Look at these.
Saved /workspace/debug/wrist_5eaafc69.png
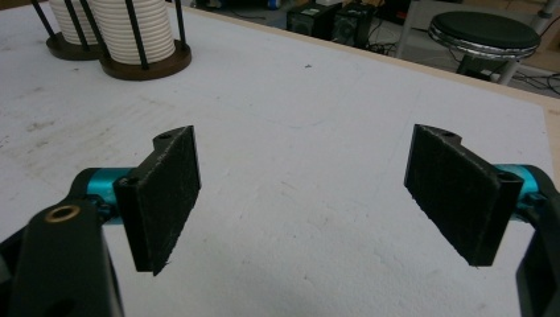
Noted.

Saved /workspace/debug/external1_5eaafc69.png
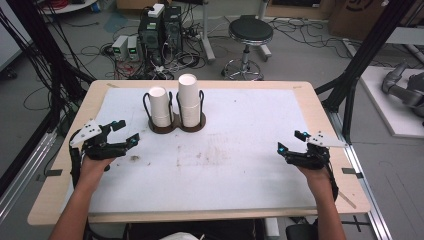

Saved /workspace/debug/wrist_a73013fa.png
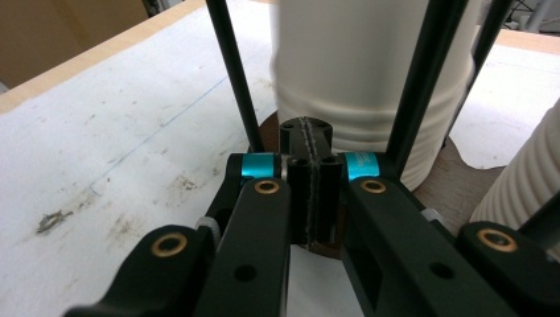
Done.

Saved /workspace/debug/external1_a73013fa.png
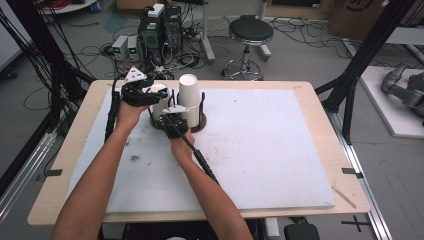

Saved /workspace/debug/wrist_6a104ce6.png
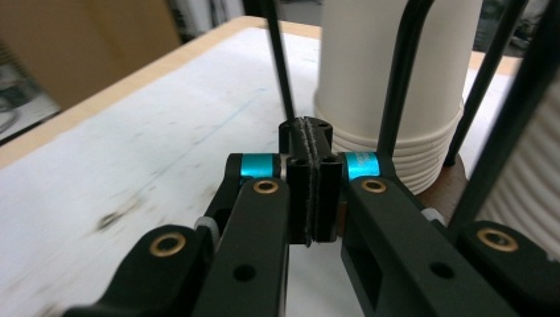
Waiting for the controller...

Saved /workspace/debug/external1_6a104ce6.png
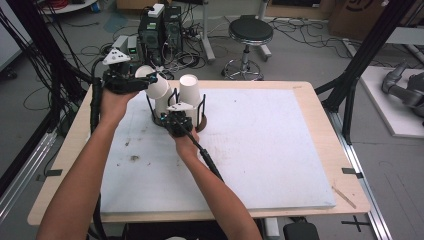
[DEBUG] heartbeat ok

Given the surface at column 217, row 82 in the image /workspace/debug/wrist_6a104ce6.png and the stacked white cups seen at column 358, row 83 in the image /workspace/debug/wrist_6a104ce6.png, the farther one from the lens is the surface at column 217, row 82 in the image /workspace/debug/wrist_6a104ce6.png.
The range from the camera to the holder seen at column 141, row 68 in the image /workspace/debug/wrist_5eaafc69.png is 12.7 in.
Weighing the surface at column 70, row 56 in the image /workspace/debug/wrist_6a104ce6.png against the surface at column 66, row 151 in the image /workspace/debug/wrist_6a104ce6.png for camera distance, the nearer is the surface at column 66, row 151 in the image /workspace/debug/wrist_6a104ce6.png.
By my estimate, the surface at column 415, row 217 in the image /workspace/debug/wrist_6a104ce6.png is 2.4 in from the camera.
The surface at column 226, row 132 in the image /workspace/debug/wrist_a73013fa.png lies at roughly 7.3 in from the camera.
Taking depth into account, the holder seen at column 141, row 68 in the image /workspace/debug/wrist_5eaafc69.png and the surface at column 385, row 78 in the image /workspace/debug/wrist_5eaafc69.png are 11.3 in apart.
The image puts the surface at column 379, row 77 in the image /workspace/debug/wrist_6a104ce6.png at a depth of 4.3 in.
